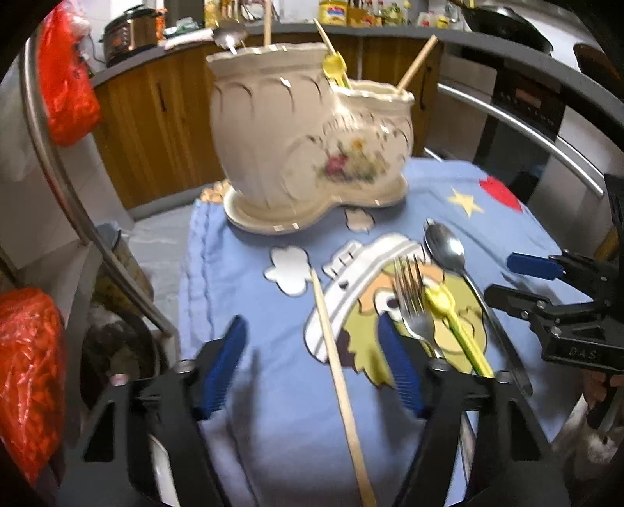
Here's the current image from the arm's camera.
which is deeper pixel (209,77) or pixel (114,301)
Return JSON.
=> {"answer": "pixel (209,77)"}
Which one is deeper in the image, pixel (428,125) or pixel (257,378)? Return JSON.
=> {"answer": "pixel (428,125)"}
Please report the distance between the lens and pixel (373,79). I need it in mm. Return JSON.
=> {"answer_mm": 755}
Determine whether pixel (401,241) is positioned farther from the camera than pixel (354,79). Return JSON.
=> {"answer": false}
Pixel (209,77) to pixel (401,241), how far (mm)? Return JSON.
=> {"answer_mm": 950}
